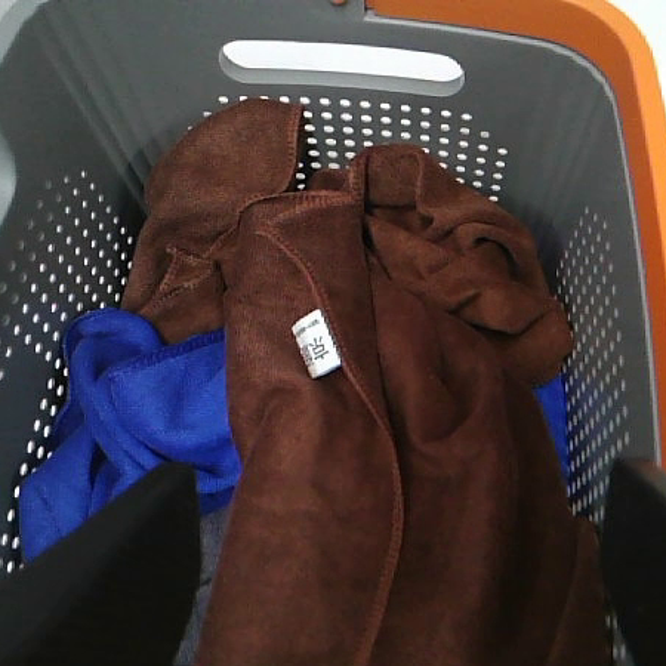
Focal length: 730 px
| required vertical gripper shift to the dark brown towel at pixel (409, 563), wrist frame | down 0.12 m |
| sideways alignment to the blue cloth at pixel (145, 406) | left 0.11 m |
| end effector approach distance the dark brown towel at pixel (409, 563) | 0.14 m |
